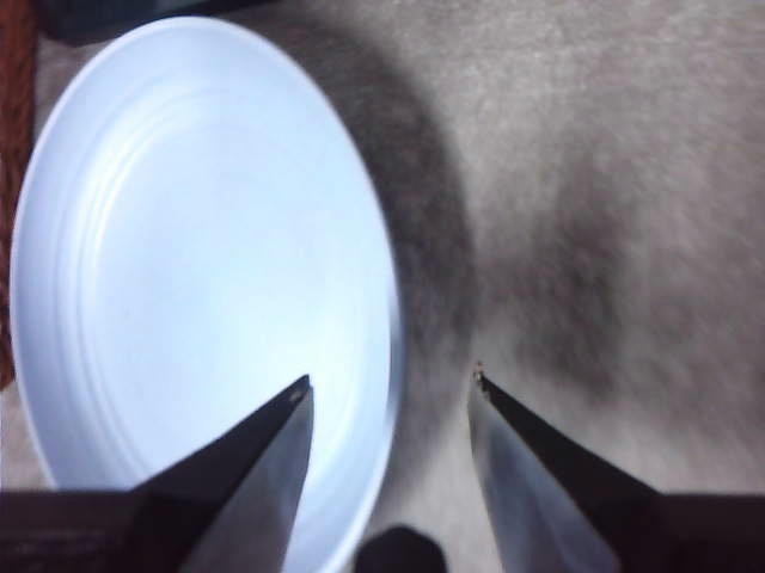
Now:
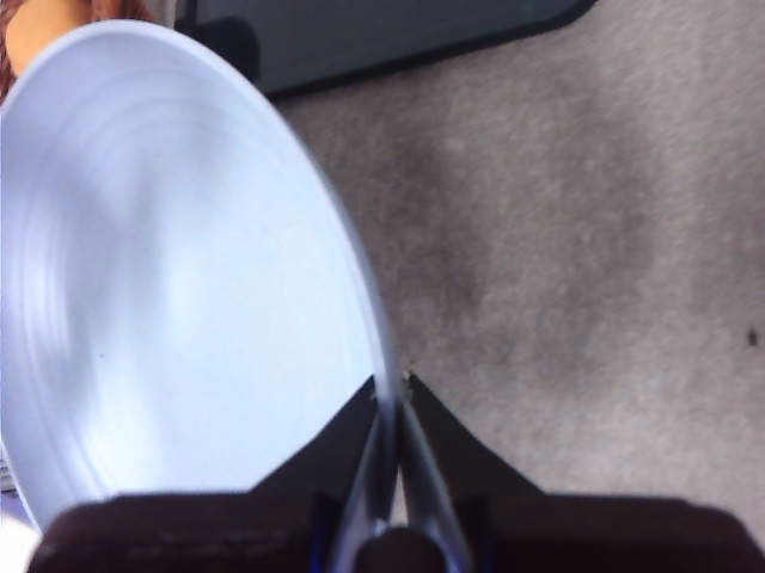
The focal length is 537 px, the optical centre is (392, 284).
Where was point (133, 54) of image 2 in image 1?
out of view
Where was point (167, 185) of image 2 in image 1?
out of view
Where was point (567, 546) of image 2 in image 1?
on the gripper
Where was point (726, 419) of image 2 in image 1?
out of view
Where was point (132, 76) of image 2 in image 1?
out of view
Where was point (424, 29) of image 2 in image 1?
out of view
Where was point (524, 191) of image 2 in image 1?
[503, 190]
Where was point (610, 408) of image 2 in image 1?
hidden
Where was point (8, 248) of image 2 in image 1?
out of view
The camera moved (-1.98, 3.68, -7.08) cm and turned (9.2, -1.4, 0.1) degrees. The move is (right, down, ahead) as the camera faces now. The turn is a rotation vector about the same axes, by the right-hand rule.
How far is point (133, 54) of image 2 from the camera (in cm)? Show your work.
Same point in image 1: out of view, so can't triangulate
Depth ≈ 16.0 cm
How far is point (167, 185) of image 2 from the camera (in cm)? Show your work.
Same point in image 1: out of view, so can't triangulate
Depth ≈ 18.7 cm
